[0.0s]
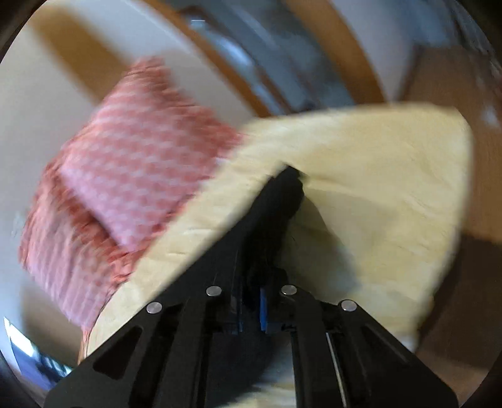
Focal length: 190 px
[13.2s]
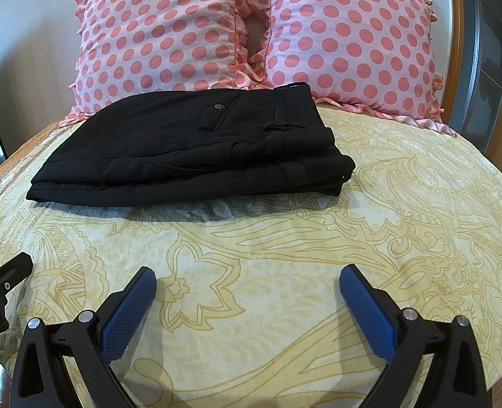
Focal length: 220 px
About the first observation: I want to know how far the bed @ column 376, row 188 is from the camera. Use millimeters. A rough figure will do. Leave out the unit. 144
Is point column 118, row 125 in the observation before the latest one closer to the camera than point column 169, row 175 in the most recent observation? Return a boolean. false
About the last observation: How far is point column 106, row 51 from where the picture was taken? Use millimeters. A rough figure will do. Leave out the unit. 319
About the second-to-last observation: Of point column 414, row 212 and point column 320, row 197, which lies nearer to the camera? point column 414, row 212
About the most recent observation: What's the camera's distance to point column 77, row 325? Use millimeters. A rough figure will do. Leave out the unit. 52
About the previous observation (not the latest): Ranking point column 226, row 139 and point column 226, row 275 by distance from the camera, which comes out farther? point column 226, row 139
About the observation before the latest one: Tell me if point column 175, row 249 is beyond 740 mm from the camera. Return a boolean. false
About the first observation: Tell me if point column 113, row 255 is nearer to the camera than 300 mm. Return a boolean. false
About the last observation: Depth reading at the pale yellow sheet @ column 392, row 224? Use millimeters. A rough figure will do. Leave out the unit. 136
